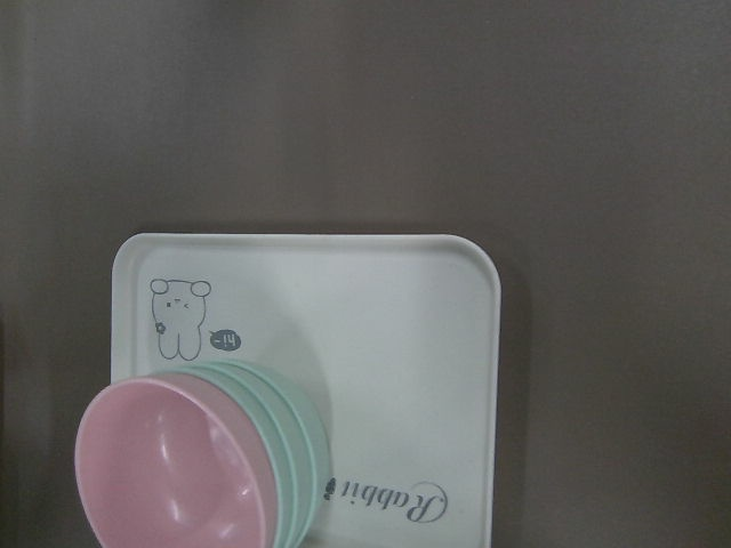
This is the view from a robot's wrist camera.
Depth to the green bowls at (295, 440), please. About 310 mm.
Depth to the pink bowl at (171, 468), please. About 347 mm.
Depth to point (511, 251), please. About 315 mm.
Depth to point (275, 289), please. About 378 mm.
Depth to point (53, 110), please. About 464 mm.
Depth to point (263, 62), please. About 379 mm.
